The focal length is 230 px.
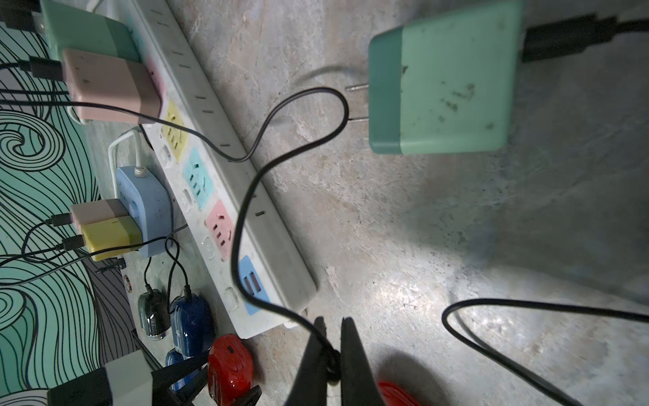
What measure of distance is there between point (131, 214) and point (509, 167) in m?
0.380

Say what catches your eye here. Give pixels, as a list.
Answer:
- black cable (236,246)

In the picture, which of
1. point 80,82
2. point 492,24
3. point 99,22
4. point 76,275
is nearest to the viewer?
point 492,24

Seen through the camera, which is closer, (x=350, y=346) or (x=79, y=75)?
(x=350, y=346)

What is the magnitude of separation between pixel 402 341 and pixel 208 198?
15.6cm

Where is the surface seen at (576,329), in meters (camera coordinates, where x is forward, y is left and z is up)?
(0.087, -0.095, -0.046)

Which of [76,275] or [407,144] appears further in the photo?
[76,275]

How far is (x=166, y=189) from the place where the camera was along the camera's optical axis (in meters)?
0.285

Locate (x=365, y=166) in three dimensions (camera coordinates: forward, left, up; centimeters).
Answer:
(12.4, -1.9, 1.7)

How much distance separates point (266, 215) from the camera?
0.160 meters

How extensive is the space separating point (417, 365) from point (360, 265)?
0.060 metres

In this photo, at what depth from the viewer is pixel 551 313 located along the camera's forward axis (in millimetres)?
91

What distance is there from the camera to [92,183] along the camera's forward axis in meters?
0.521

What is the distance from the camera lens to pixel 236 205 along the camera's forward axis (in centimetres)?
15.2

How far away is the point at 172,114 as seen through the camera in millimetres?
175

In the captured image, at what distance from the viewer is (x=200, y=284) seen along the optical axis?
0.277 meters

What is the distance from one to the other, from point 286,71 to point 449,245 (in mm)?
131

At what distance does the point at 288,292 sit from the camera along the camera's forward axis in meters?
0.144
